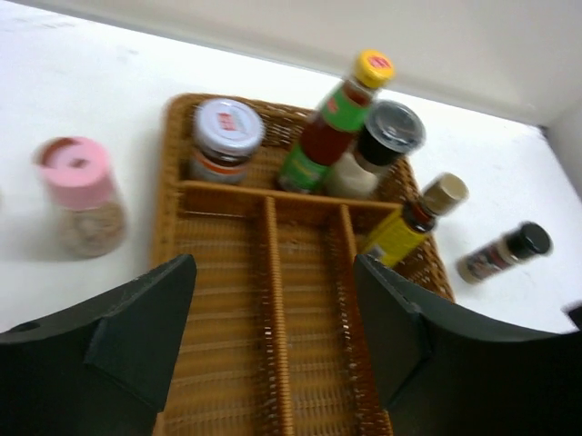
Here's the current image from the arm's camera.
What forward advance puts the fingertips level with the wicker tray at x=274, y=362 in mm? Digits only.
=> 15
how much do we shift the wrist sideways to center the fingers on the pink-capped jar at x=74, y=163
(Unit: mm) Digits only. Positive means left.
=> 148
Along the approach axis only, how far from the fingertips to the pink-capped jar in mm? Digits only.
=> 113
